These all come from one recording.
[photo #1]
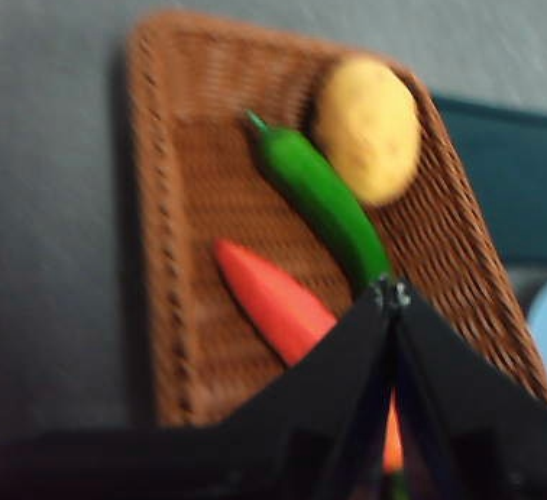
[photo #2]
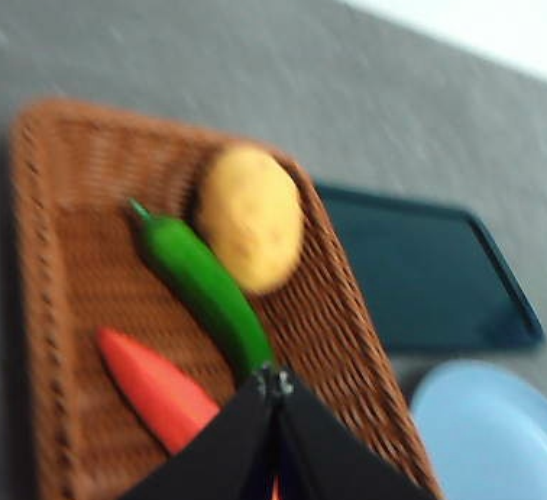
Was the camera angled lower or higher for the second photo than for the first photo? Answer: higher
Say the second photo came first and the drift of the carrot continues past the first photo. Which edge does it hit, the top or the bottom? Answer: the top
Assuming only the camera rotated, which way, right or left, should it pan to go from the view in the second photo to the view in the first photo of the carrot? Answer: left
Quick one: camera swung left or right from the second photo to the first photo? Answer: left
